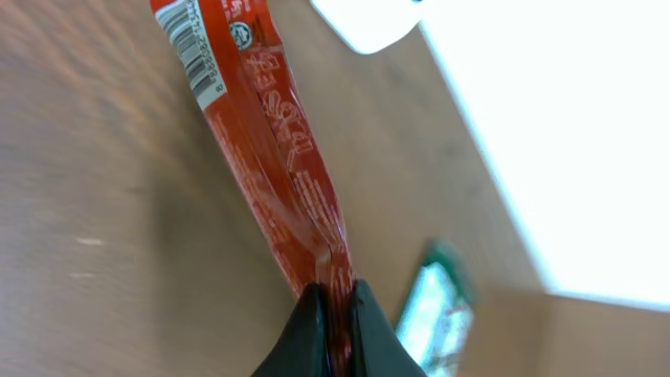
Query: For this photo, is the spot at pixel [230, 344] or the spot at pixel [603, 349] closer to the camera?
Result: The spot at pixel [230, 344].
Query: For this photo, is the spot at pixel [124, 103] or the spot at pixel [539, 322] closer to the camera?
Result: The spot at pixel [124, 103].
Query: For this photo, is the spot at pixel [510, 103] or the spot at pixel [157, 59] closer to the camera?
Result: The spot at pixel [157, 59].
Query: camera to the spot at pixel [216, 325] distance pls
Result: Around 23.3cm.
